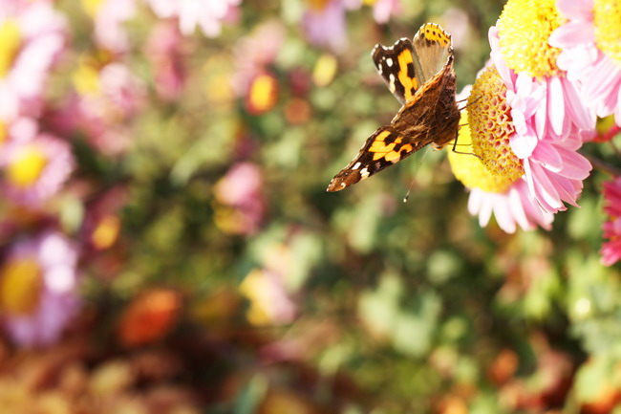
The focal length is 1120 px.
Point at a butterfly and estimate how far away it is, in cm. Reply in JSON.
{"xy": [417, 101], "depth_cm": 24.9}
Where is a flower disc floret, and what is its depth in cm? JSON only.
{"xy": [493, 126], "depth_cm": 24.8}
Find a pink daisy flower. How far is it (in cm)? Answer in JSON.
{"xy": [545, 132], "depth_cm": 23.7}
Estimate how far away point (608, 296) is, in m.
0.331
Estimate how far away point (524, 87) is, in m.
0.240
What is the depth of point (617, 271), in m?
0.356
